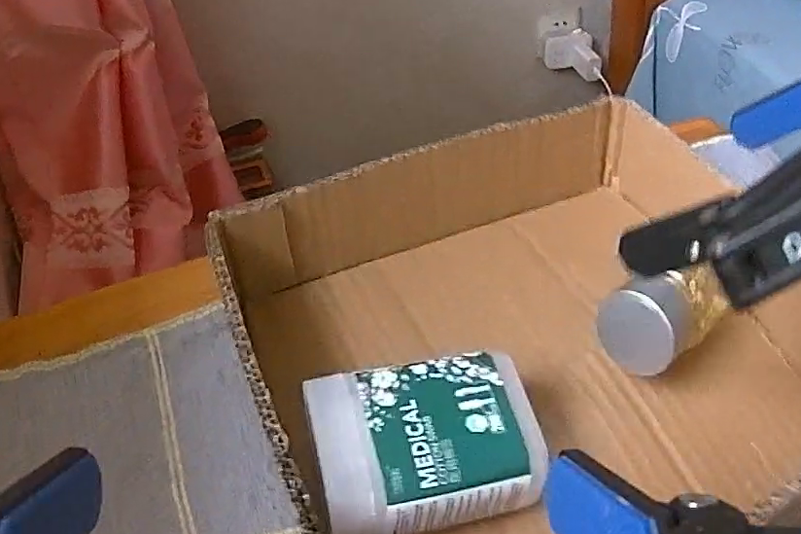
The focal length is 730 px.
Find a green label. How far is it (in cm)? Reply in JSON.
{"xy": [442, 424], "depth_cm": 26.1}
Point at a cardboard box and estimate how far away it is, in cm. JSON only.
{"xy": [480, 240], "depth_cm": 40.7}
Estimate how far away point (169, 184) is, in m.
0.76
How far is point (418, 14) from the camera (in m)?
1.06
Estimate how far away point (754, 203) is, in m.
0.17
